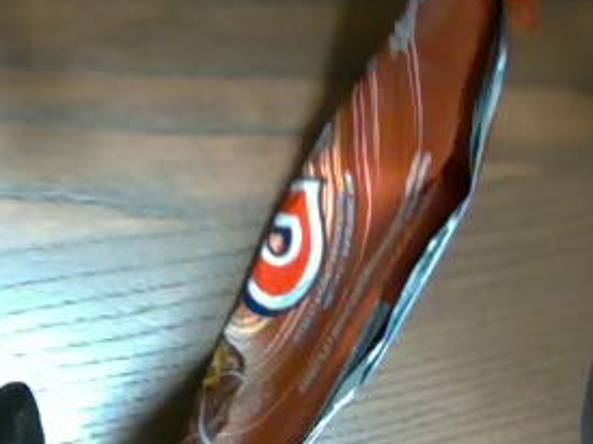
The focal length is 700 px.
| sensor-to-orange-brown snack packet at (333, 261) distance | 6.6 inches. |
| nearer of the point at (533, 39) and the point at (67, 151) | The point at (67, 151). |
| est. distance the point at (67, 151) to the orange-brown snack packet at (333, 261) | 2.6 inches. |
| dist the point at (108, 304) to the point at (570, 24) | 5.6 inches. |
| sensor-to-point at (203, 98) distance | 6.5 inches. |
